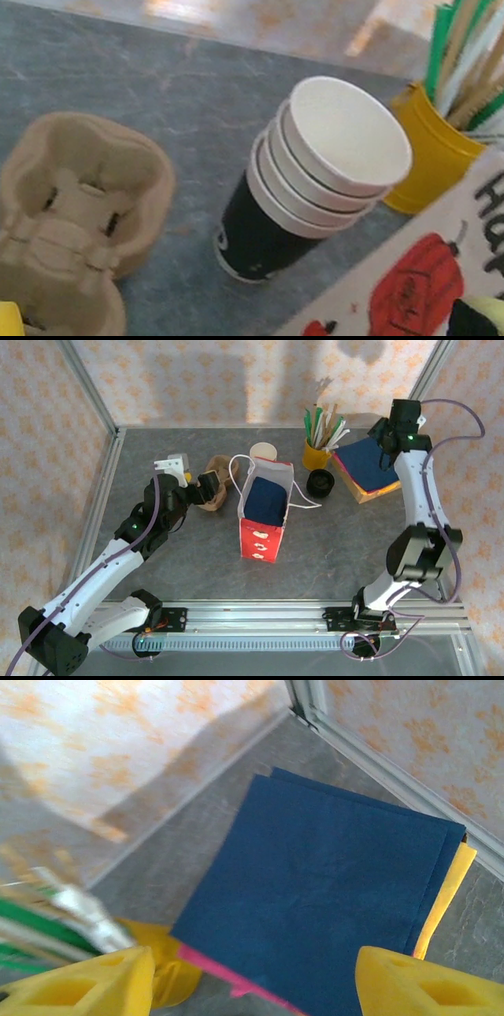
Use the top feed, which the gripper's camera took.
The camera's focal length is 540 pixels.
How far is the red-and-white paper bag located at [419, 325] from where the fingertips are in centimeters? No need to be exact.
15 centimeters.

Does the cardboard cup carrier located at [61, 243] lie on the left-hand or right-hand side of the gripper?
Left.

how far to the takeout coffee located at [322, 164] from the fingertips
(in centimeters) No need to be exact.
22 centimeters.

